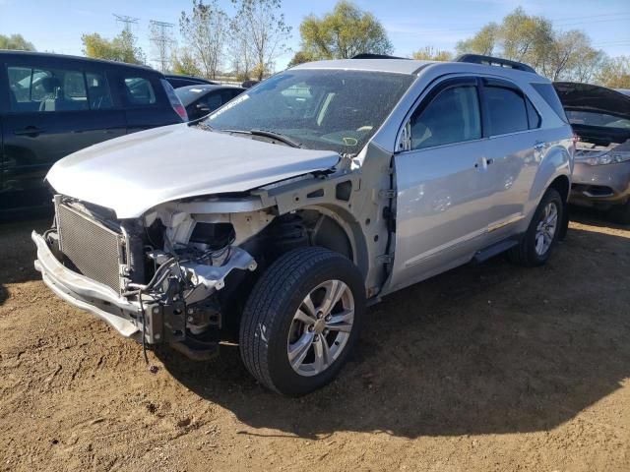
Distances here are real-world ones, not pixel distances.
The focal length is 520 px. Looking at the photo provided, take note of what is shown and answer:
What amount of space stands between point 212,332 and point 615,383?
8.58 feet

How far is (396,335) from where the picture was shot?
380 cm

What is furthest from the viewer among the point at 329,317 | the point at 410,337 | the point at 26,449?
the point at 410,337

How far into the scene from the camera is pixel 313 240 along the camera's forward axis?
320cm

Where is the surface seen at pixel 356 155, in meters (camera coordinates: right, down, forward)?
(0.25, -0.48, 3.16)

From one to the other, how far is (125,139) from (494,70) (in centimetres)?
311

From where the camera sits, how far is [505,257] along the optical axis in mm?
5438

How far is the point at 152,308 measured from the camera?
2.40 meters

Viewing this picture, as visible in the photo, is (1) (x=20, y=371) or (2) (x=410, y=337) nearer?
(1) (x=20, y=371)

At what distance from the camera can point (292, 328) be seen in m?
2.90

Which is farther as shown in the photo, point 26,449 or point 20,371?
point 20,371

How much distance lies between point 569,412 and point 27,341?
340 cm

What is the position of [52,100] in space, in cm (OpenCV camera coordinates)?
(-276, -143, 551)

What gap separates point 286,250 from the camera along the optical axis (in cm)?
301

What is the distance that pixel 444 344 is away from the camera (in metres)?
3.73

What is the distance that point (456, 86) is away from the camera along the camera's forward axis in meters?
3.89

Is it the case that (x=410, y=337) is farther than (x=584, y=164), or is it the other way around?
(x=584, y=164)

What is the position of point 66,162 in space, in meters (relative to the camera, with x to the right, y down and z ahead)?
(-1.57, -0.46, 3.31)

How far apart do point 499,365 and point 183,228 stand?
89.6 inches

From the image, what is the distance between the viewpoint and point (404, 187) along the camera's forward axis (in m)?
3.32

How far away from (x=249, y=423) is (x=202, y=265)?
0.92 meters

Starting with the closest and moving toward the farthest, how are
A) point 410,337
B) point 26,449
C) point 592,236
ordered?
1. point 26,449
2. point 410,337
3. point 592,236

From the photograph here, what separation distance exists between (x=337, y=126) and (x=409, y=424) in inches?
74.5
